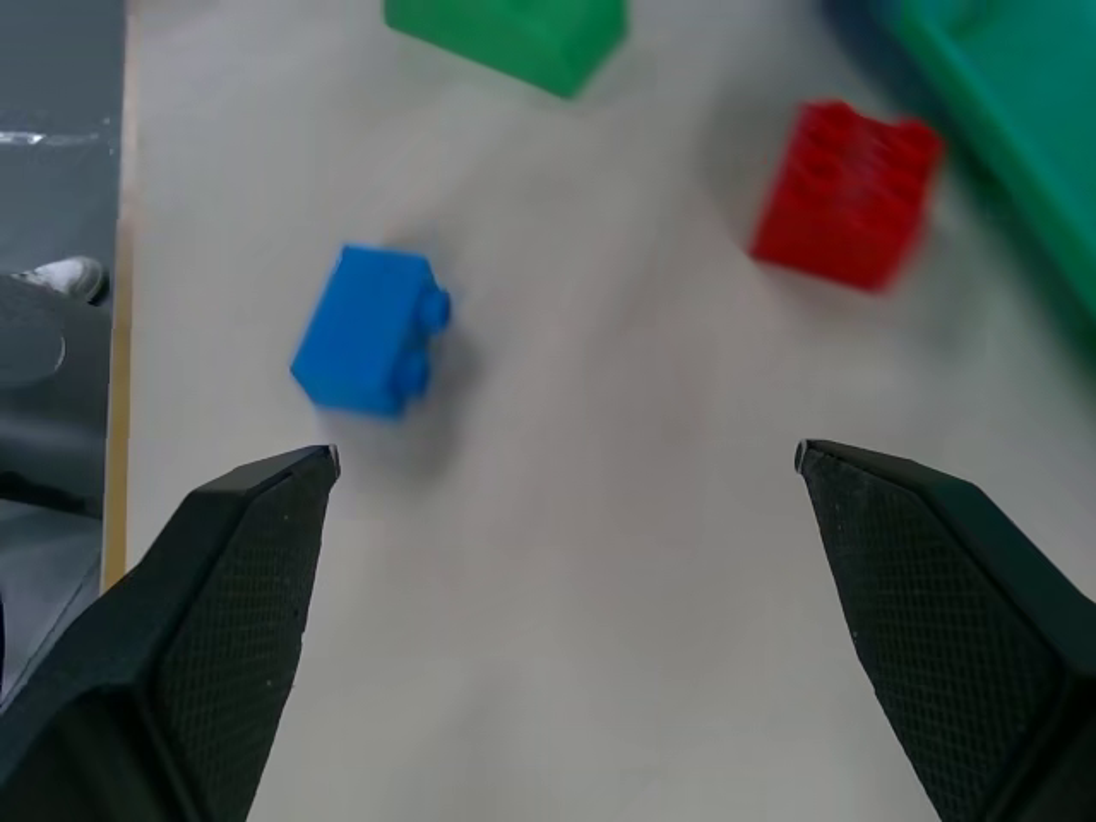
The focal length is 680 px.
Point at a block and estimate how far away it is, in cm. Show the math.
Pixel: (363, 355)
Opposite edges: (348, 410), (399, 252)
Size in the image = √((399 - 348)² + (410 - 252)²) = 166 px
True size ≈ 3.4 cm
Depth = focal length · true size / size in the image = 680 · 3.4 / 166 = 13.9 cm
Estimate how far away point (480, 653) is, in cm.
12.3
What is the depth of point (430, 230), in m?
0.167
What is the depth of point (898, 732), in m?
0.077
